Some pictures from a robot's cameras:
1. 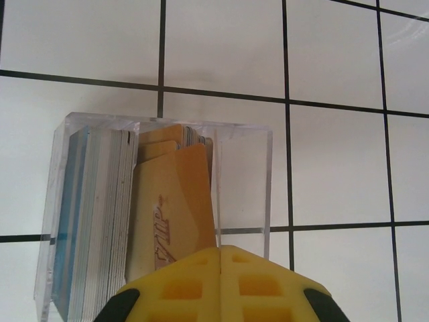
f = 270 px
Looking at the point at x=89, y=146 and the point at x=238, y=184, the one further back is the point at x=238, y=184.
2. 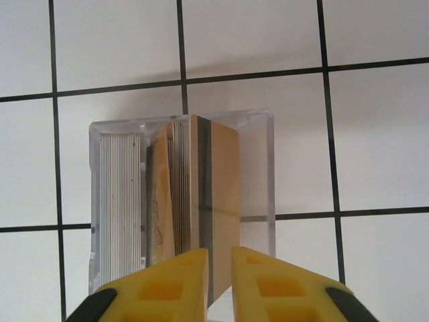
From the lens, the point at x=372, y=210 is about 176 millimetres away.
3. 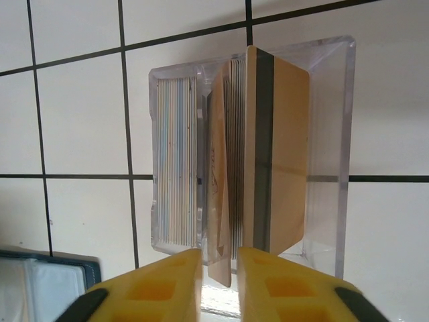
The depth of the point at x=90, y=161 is 225 millimetres.
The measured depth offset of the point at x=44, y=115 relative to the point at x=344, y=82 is 89 millimetres.
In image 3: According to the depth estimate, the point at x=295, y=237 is 135 millimetres from the camera.
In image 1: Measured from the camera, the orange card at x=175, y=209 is 108 millimetres away.
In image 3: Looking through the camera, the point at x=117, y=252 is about 223 millimetres away.
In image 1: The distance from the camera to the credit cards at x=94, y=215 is 116 millimetres.
